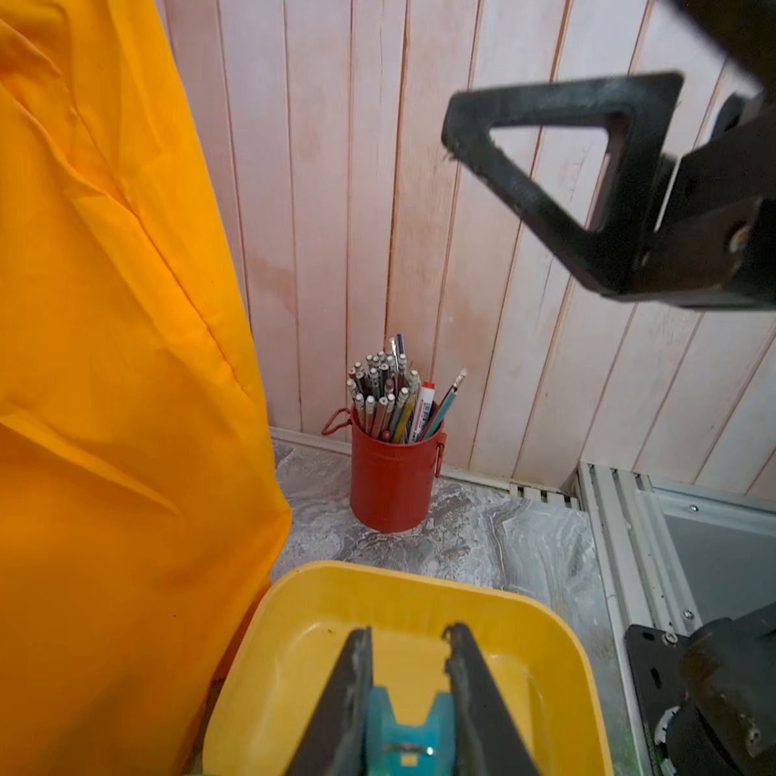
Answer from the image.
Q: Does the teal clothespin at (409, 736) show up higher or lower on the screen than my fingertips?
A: lower
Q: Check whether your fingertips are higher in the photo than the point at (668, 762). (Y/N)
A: Y
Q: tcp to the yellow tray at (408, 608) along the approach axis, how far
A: 18.9 cm
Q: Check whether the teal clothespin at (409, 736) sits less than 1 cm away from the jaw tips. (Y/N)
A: N
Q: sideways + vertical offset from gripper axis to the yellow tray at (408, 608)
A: 0.1 cm left; 22.6 cm down
